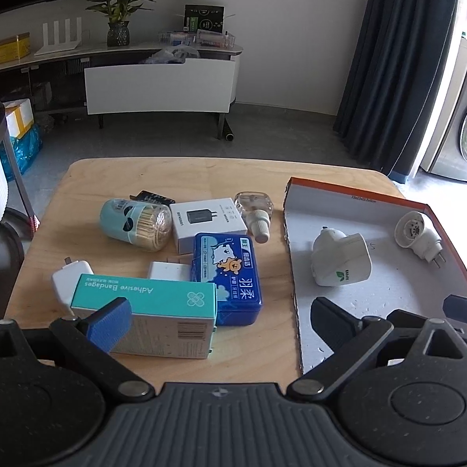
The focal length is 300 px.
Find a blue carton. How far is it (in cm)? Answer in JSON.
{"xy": [224, 260], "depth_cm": 26.6}
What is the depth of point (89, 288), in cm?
18.3
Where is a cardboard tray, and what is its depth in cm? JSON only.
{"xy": [402, 281], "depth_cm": 30.4}
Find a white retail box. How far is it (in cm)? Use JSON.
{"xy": [213, 215], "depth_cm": 31.9}
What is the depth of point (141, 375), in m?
0.21
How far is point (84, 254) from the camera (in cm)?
29.1
